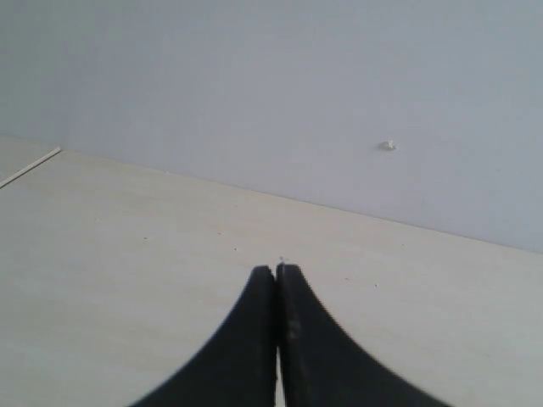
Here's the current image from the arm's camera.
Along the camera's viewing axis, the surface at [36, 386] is 31 centimetres out.
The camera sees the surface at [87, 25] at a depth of 60 centimetres.
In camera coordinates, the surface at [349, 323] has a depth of 44 centimetres.
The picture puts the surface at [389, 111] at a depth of 61 centimetres.
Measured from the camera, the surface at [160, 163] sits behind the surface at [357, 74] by 9 centimetres.
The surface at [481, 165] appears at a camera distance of 63 centimetres.
